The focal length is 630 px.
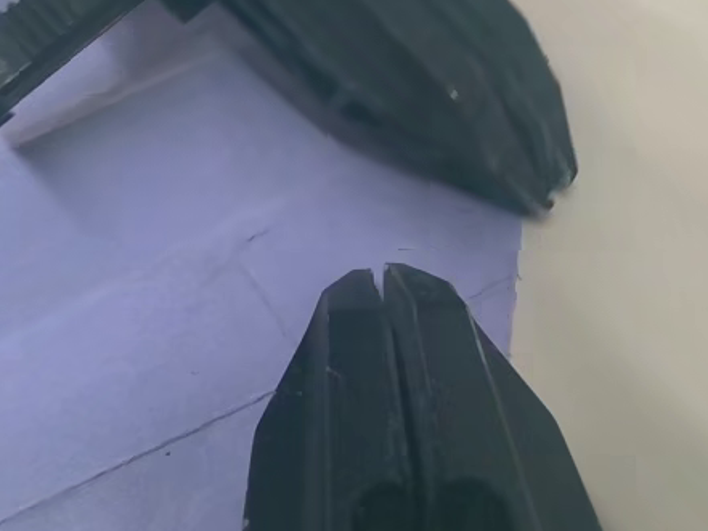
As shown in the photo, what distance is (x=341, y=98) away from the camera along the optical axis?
0.105m

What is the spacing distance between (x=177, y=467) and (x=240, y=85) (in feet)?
0.232

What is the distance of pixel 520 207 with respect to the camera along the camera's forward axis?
4.26 inches

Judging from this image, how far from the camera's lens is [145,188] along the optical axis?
0.109 metres

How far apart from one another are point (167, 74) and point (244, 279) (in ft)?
0.158

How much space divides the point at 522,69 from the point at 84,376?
84mm

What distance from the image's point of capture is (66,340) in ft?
0.311

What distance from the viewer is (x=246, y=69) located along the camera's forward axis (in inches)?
4.79

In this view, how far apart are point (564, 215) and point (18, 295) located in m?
0.092

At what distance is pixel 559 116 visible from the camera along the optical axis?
0.105m

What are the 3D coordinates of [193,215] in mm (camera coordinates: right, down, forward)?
(-28, -9, 107)

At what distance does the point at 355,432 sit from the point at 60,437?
49 millimetres

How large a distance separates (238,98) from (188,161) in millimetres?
17

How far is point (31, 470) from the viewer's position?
0.086m

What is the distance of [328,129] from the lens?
117 mm

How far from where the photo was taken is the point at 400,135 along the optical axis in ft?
0.348

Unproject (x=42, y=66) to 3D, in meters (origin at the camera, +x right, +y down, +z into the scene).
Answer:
(-0.053, -0.034, 0.101)

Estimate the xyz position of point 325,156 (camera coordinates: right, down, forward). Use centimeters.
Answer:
(-0.5, -2.0, 11.4)
